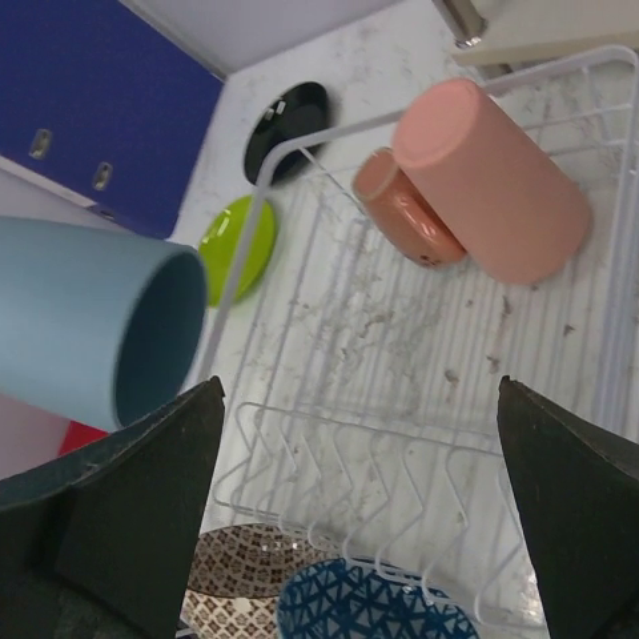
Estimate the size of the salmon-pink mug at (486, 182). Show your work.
Real size ~ 14.5 cm
Opposite edges: (411, 105), (564, 262)
Size in the image = sqrt((564 - 411)**2 + (262 - 105)**2) = 219 px
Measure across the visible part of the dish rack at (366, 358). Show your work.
Real size ~ 31.6 cm
Opposite edges: (243, 231), (627, 363)
Size in the image = sqrt((627 - 243)**2 + (363 - 231)**2) = 406 px
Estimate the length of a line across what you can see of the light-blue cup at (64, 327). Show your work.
Real size ~ 6.7 cm
Opposite edges: (52, 411), (79, 228)
Size in the image = sqrt((79 - 52)**2 + (411 - 228)**2) = 185 px
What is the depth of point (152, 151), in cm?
76.5
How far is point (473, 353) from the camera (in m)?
0.402
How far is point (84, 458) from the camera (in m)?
0.090
